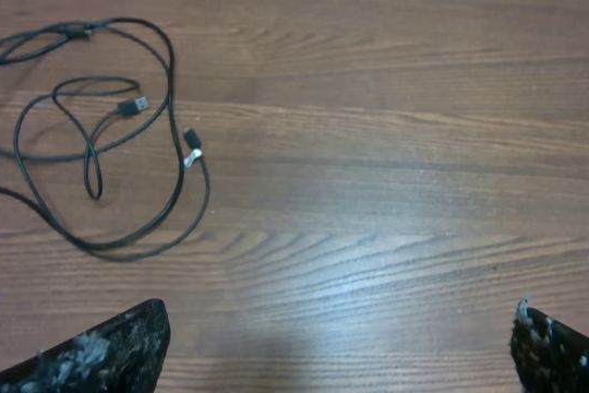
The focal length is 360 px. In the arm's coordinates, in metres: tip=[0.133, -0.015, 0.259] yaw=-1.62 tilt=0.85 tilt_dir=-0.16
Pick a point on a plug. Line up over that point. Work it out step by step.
Plug: at (134, 105)
Going straight down, the gripper lands at: (306, 334)
Offset right in the picture ≈ -0.210 m
Offset up in the picture ≈ 0.240 m
Picture right, in the arm's axes = (cos(yaw), sin(yaw)) = (cos(-1.62), sin(-1.62)) = (-0.049, -0.999)
Picture up, in the arm's axes = (-sin(yaw), cos(yaw)) = (0.999, -0.049)
Move = offset right × picture right + offset up × picture up = -0.210 × (-0.049, -0.999) + 0.240 × (0.999, -0.049) = (0.250, 0.198) m
Goal = tip + move = (0.133, -0.015) + (0.250, 0.198) = (0.383, 0.183) m
Distance to move = √(0.250² + 0.198²) = 0.319 m
Lined up to begin with (within 0.02 m)? 0.319 ≥ 0.02, so no
